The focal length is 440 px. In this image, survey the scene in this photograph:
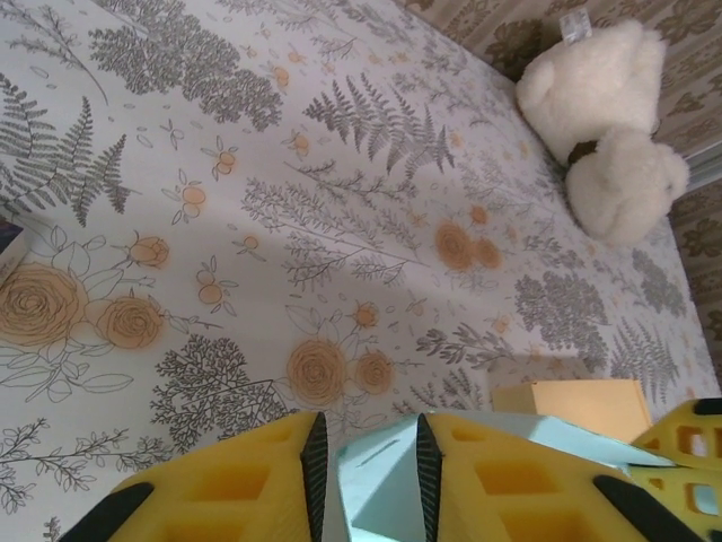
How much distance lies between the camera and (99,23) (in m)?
0.26

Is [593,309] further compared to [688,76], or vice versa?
[688,76]

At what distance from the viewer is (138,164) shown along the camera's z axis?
0.814 feet

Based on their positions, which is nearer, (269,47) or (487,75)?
(269,47)

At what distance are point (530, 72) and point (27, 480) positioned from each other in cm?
52.8

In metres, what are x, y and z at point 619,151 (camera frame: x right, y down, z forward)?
(0.255, -0.120, 0.436)

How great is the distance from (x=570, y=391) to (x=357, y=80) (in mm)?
307

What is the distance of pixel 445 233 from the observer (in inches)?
14.81

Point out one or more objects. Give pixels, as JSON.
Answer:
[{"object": "paper box", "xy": [379, 486]}]

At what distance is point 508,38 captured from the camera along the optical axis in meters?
0.53

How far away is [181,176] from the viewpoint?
0.853ft

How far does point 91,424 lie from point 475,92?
466mm

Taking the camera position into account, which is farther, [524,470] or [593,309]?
[593,309]

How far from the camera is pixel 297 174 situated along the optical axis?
0.31 meters

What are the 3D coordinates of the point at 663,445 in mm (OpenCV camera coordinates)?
(119, 69, 172)

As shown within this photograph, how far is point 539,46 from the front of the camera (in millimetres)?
541

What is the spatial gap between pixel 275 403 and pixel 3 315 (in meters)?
0.13

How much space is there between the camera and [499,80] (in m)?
0.53
